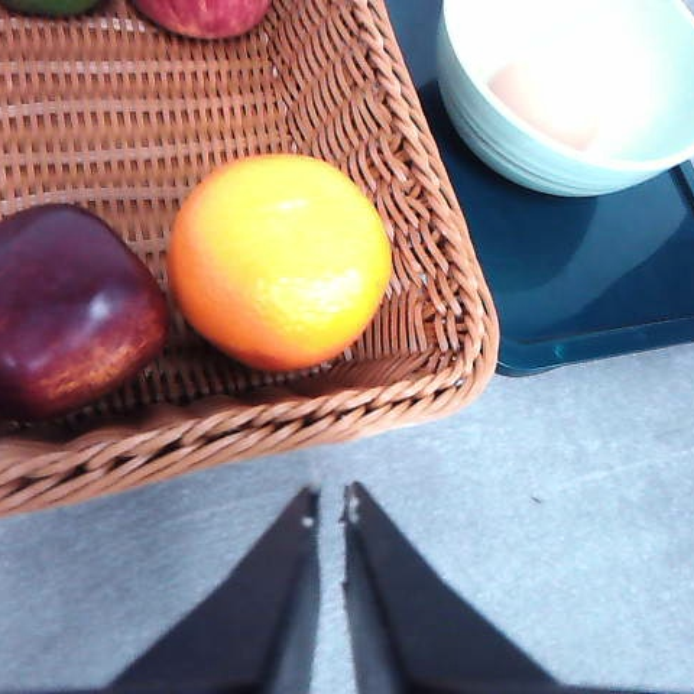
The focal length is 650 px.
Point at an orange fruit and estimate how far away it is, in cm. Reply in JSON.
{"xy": [281, 252], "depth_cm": 20.7}
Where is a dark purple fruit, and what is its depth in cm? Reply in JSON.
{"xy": [49, 314], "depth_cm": 18.4}
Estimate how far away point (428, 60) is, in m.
0.355
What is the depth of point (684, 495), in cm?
29.5
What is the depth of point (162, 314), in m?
0.208
